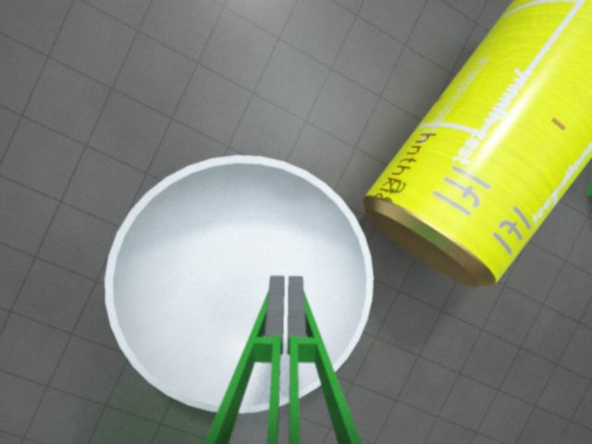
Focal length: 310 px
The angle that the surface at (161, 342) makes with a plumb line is 32 deg.
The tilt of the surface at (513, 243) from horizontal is 26 deg.
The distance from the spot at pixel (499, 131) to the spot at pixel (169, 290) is 0.157 m.
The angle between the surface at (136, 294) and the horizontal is 62 deg.
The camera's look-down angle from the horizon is 81 deg.
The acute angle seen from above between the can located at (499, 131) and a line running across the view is 52 deg.
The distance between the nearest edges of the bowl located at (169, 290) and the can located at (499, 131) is 0.008 m.
